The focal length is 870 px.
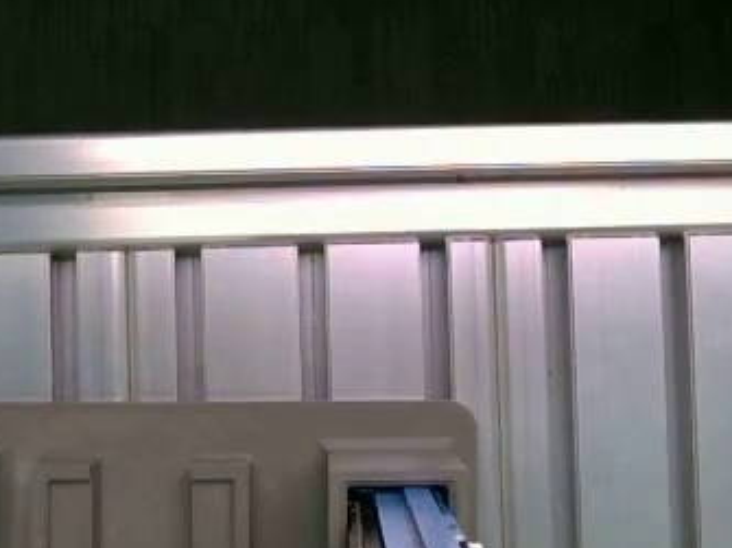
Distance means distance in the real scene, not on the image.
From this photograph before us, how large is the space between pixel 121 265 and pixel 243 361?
50mm

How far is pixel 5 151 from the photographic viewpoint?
0.904ft

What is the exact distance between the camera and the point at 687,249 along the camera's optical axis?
0.941ft

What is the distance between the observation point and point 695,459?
0.28m

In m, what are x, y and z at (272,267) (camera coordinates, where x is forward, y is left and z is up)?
(0.279, 0.030, 0.002)

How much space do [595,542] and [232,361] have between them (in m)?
0.13

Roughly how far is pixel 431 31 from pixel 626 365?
2.943 ft

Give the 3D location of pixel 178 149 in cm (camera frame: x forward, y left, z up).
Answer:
(27.9, 6.0, 4.0)

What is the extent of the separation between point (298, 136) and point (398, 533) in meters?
0.14

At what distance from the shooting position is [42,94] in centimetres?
108.0

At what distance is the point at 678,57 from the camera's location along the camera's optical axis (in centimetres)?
113.2

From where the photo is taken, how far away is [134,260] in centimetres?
27.7

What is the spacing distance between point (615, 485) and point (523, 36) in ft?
3.04

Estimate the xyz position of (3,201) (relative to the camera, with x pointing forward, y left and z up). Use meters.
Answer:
(0.276, 0.116, 0.023)

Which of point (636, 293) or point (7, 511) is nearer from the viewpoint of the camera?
point (7, 511)

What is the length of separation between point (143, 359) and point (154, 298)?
2.0 cm

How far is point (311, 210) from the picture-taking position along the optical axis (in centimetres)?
28.1

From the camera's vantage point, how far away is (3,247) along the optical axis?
275 millimetres

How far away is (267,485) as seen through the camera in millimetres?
266

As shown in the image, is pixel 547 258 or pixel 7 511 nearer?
pixel 7 511
